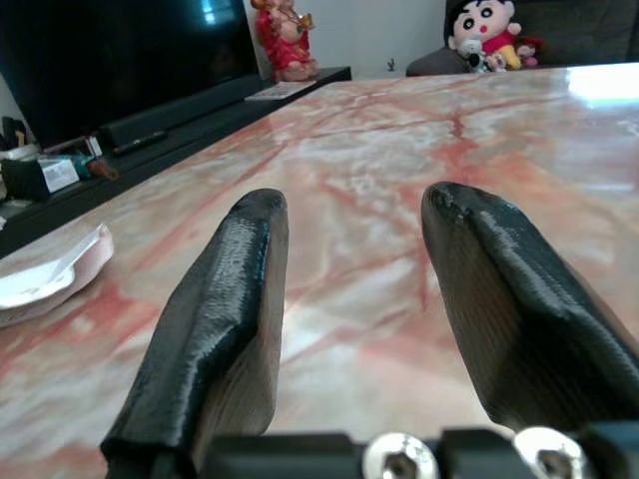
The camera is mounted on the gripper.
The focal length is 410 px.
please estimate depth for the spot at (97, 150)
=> 125.4 centimetres
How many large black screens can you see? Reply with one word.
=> One
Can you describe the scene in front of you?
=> My two dark gripper fingers reach over a shiny table with a red, pink and white marbled pattern, and a whitish paper-like item lies on the left. Behind it are a black TV on a dark stand and a red and gold figurine. A cartoon-style plush doll with black hair sits on a dark seat in the back right.
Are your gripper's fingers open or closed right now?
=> My gripper is open, with a clear gap between the two fingers.
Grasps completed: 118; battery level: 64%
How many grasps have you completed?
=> I have completed 118 grasps.
